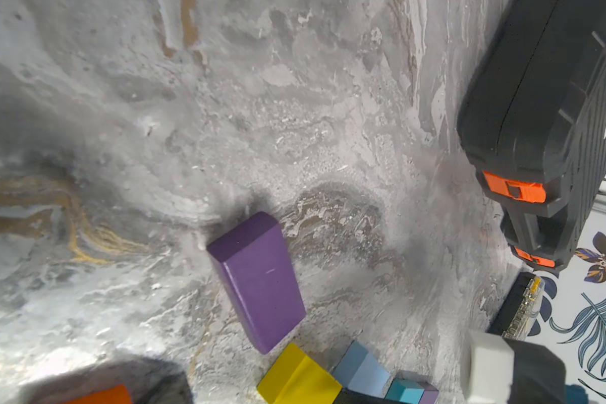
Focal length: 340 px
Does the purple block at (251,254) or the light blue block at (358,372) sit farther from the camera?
The light blue block.
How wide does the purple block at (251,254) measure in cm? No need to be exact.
3 centimetres.
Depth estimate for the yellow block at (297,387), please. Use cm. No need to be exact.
19 centimetres.
